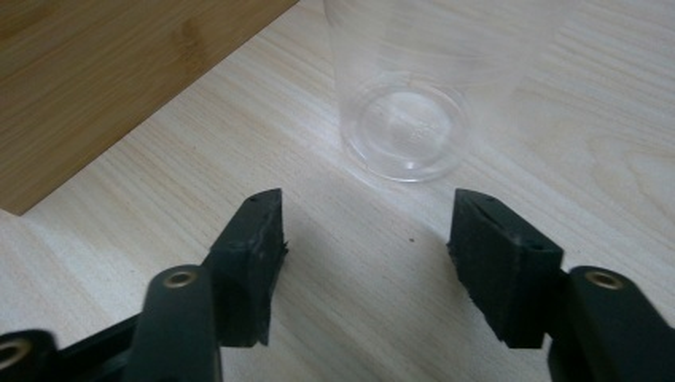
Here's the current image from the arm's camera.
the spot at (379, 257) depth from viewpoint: 10.9 centimetres
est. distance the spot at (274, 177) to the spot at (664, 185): 13.6 centimetres
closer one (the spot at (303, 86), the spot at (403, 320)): The spot at (403, 320)
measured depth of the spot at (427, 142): 10.9 centimetres
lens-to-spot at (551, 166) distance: 12.4 centimetres
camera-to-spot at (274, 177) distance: 12.3 centimetres
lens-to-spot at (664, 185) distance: 12.0 centimetres
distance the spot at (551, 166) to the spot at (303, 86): 9.9 centimetres
